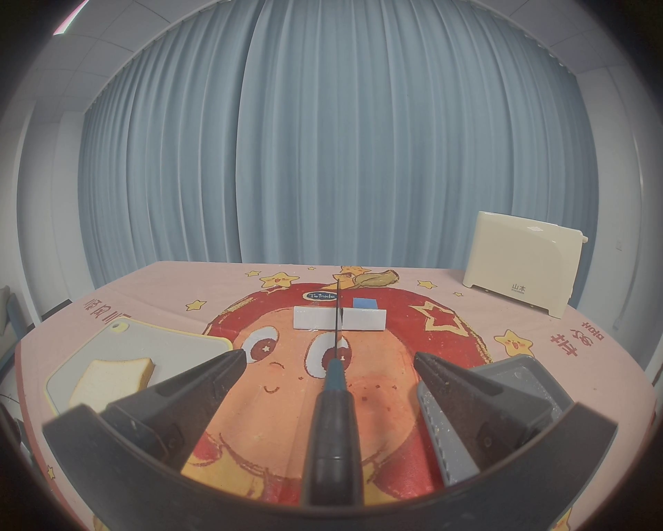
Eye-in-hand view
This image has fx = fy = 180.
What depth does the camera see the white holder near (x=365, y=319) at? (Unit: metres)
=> 0.215
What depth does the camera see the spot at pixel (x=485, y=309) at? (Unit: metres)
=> 0.240
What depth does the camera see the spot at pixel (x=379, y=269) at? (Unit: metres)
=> 0.428
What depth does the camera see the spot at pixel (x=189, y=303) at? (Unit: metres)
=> 0.262
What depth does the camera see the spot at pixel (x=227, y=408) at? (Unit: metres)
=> 0.110
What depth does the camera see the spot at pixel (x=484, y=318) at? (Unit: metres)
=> 0.218
